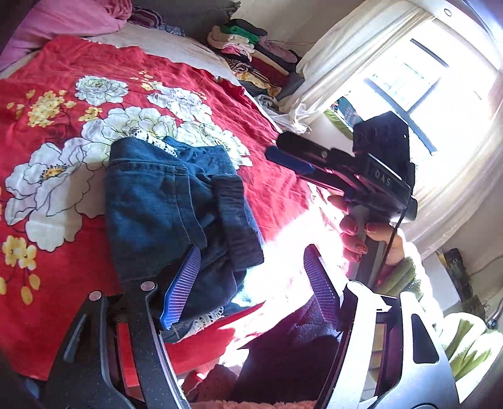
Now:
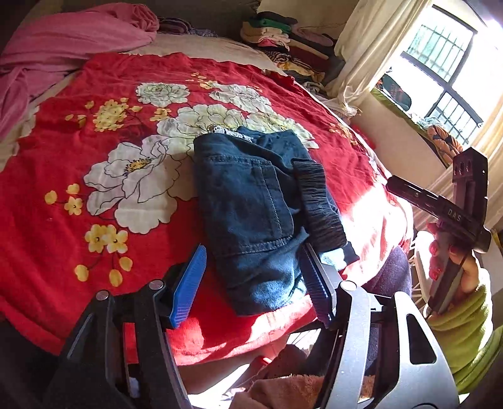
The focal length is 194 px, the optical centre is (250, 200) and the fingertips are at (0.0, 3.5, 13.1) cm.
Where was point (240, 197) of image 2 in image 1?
[148, 217]
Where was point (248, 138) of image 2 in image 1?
[171, 149]
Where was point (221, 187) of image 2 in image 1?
[129, 203]
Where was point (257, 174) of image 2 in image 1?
[169, 187]
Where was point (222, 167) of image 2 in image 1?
[130, 178]
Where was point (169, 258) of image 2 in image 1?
[72, 280]
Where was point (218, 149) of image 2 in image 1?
[129, 155]
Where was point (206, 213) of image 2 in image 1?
[111, 232]
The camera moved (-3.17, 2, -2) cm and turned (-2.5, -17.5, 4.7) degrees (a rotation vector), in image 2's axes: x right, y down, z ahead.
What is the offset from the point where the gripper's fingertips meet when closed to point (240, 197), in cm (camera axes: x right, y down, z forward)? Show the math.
Match in image 1: (148, 217)
Lens distortion: too large to triangulate
Depth by eye ≈ 17.5 cm
Right of the camera = (x − centre x) × depth ÷ focal length = (240 − 250) × 17.5 ÷ 194 = -0.9 cm
Down from the camera = (y − centre y) × depth ÷ focal length = (197 − 200) × 17.5 ÷ 194 = -0.3 cm
Offset = (right, down, depth) − fingertips = (-0.9, -0.3, 17.5) − (0.0, 3.5, 13.1) = (-0.9, -3.8, 4.4) cm
Would closing now pinch that exact spot? no
